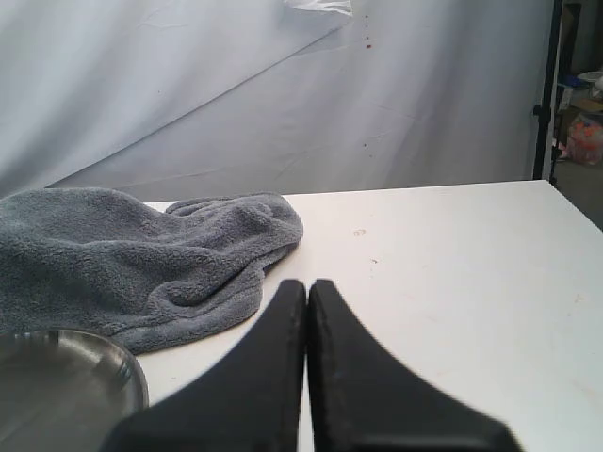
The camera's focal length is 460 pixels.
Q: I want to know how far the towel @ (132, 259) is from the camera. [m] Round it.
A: about 0.46 m
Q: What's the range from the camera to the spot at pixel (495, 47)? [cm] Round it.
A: about 115 cm
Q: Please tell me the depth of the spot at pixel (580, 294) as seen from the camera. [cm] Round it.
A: about 45 cm
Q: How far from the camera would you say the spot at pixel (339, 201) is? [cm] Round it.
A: about 67 cm
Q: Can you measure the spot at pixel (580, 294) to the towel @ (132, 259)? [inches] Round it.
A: about 17 in
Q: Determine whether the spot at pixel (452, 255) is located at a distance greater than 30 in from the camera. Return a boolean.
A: false
